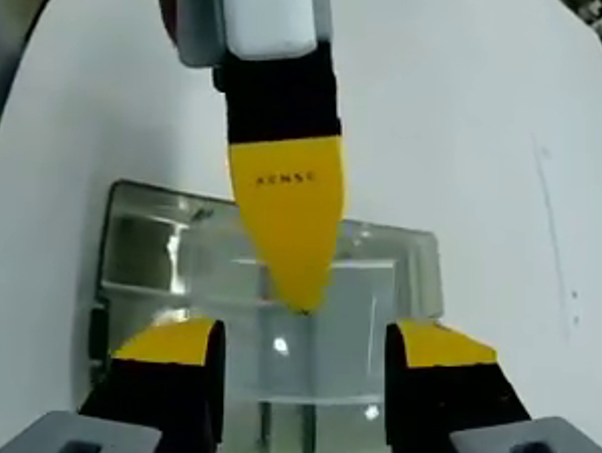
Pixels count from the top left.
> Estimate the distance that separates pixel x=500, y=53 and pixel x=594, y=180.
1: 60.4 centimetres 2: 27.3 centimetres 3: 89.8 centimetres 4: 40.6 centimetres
2: 27.3 centimetres
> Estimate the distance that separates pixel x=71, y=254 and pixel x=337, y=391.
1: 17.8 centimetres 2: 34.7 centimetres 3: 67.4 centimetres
1: 17.8 centimetres
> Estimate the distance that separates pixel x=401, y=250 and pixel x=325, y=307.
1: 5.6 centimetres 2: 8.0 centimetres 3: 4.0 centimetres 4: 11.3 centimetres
2: 8.0 centimetres
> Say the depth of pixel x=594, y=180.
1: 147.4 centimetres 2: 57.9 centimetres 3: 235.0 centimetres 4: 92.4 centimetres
2: 57.9 centimetres
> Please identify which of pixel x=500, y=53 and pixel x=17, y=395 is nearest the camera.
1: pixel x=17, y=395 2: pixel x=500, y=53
1: pixel x=17, y=395
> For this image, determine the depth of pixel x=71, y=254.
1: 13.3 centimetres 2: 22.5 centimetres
2: 22.5 centimetres
